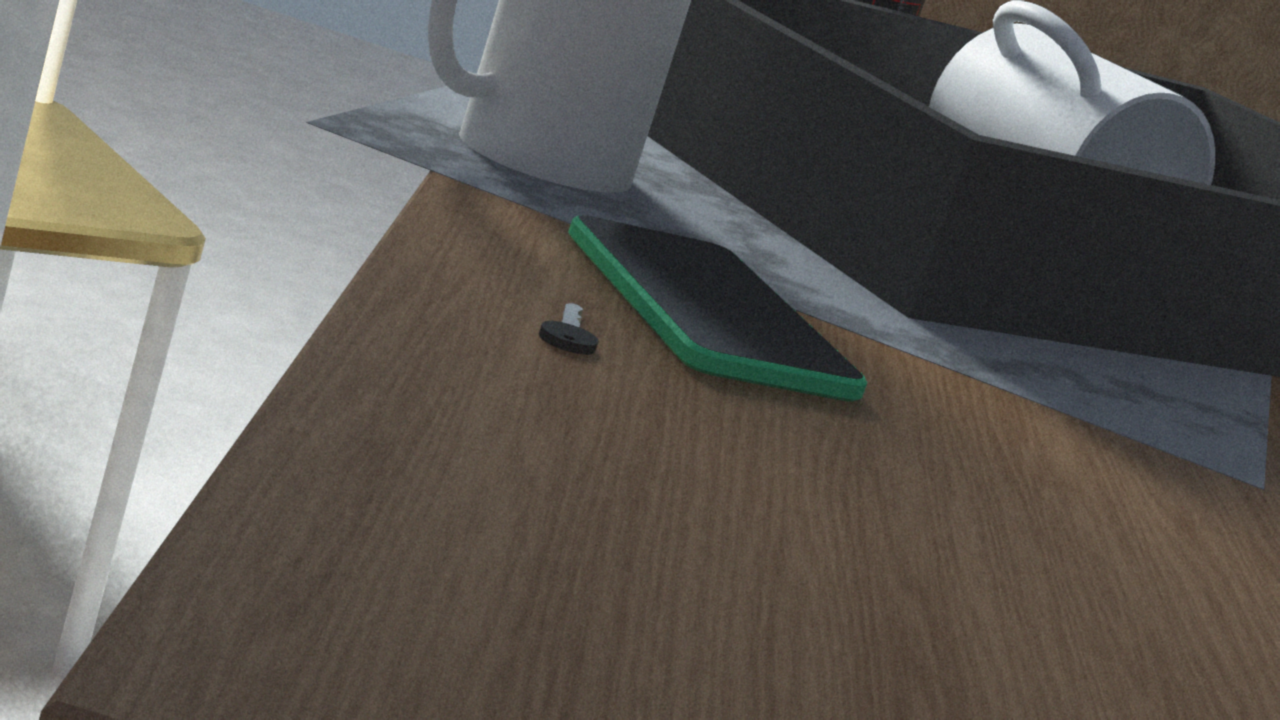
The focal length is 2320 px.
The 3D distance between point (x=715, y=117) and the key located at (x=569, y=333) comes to 328 mm.
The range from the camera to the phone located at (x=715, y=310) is 802 mm.
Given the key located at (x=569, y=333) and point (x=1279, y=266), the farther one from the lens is point (x=1279, y=266).
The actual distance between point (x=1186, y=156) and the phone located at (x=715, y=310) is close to 420 mm.
